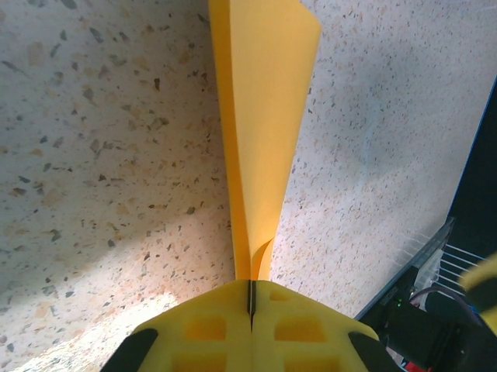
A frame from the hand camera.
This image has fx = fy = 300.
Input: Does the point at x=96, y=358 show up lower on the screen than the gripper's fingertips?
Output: Yes.
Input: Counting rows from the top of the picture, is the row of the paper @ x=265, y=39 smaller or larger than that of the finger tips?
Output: The row number is smaller for the paper @ x=265, y=39.
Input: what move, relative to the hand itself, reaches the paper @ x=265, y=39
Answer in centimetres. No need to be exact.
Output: Shift 0 cm to the right, 7 cm up and 5 cm forward.
